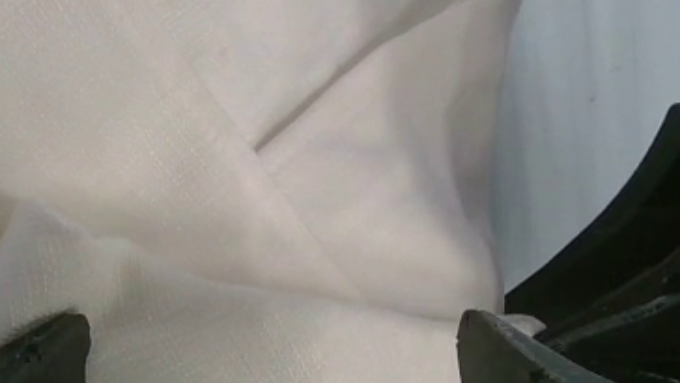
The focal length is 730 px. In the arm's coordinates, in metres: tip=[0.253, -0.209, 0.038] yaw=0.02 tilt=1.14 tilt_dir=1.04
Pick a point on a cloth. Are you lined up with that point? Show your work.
Cloth: at (187, 30)
Where the gripper would land, going straight down: (193, 323)
Gap right in the picture ≈ 0.011 m
Gap up in the picture ≈ 0.070 m
Picture right, in the arm's axes = (cos(yaw), sin(yaw)) = (cos(0.02), sin(0.02)) = (1.000, 0.020)
Picture up, in the arm's axes = (-sin(yaw), cos(yaw)) = (-0.020, 1.000)
Move = gap right * picture right + gap up * picture up = 0.011 * (1.000, 0.020) + 0.070 * (-0.020, 1.000) = (0.010, 0.070) m
Goal = tip + move = (0.253, -0.209) + (0.010, 0.070) = (0.263, -0.139) m
Distance to move = sqrt(0.010^2 + 0.070^2) = 0.071 m
Lined up (within 0.02 m)? 0.071 >= 0.02, so no
